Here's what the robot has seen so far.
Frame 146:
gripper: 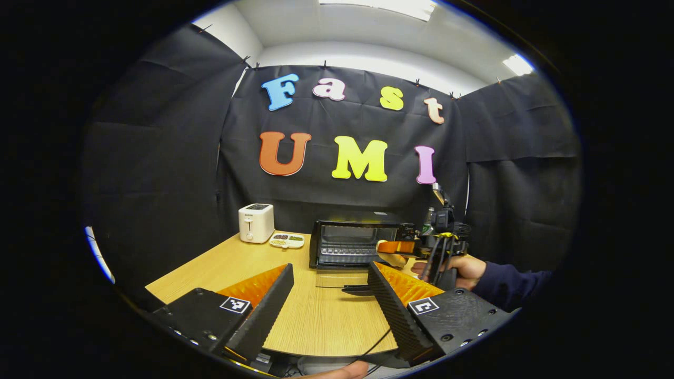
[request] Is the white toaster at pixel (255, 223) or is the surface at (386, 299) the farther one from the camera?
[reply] the white toaster at pixel (255, 223)
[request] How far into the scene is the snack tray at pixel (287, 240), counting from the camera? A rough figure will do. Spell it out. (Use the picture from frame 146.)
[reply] sixty-five centimetres
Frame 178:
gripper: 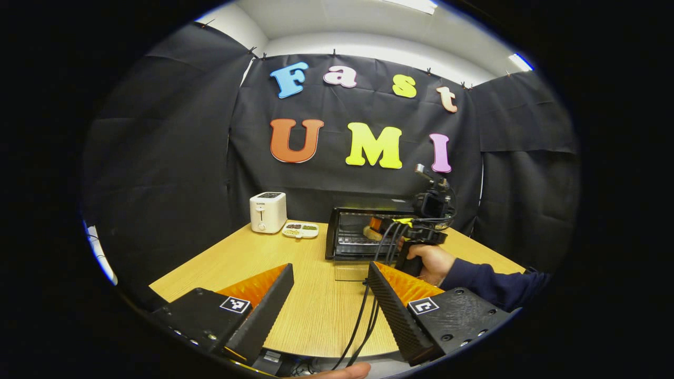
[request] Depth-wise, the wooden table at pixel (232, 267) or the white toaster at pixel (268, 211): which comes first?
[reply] the wooden table
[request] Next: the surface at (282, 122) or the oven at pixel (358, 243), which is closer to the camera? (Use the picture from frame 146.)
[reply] the oven at pixel (358, 243)
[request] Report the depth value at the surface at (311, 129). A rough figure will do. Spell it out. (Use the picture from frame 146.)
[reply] ninety-three centimetres
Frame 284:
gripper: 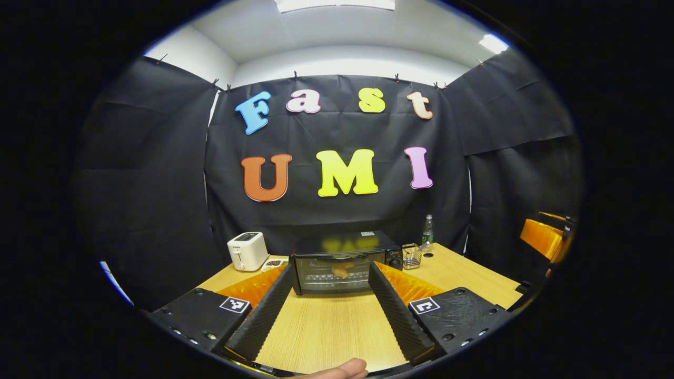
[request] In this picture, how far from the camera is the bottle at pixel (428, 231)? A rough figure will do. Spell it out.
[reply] sixty-eight centimetres
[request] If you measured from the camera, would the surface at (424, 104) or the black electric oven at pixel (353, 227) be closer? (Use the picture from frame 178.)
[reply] the black electric oven at pixel (353, 227)
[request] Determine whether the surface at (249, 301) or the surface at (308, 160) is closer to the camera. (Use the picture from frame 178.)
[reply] the surface at (249, 301)
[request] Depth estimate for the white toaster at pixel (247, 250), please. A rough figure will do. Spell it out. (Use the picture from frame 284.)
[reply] fifty-six centimetres
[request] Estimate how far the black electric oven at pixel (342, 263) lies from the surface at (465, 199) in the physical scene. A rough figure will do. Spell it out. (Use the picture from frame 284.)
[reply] ninety-seven centimetres
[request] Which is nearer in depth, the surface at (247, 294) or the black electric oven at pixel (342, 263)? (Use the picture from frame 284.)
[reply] the surface at (247, 294)
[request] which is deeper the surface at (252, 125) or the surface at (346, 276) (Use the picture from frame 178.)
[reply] the surface at (252, 125)
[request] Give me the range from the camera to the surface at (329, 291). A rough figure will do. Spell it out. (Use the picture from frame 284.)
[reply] forty-three centimetres
